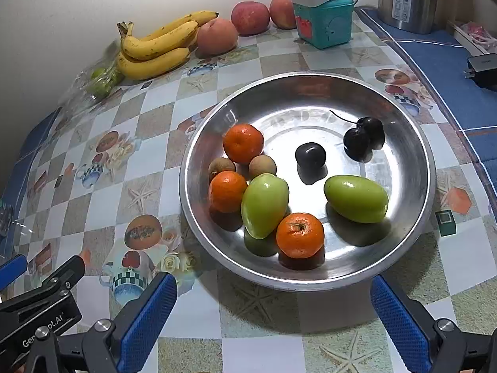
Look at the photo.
Smaller in real life: the orange at (x=300, y=231) or the steel bowl at (x=291, y=106)?
Answer: The orange.
Toward which side of the image, left or right, must the green fruit at (x=359, y=199) move to be horizontally centred?
Answer: Left.
Compared with the orange at (x=300, y=231), is the steel bowl at (x=291, y=106) closer to the camera or farther from it?
Answer: Farther.
So if the green fruit at (x=359, y=199) were to go to where the orange at (x=300, y=231) is, what's that move in the camera's left/right, up/down and forward/back?
Answer: Left: 4.7 cm, down: 2.4 cm, back: 0.0 cm.
can you tell me if the steel bowl at (x=291, y=106) is down or up from the green fruit at (x=359, y=199) in the picture?
Answer: Up.
Quick check: is the green fruit at (x=359, y=199) less than 1.7 cm wide?
Answer: No.
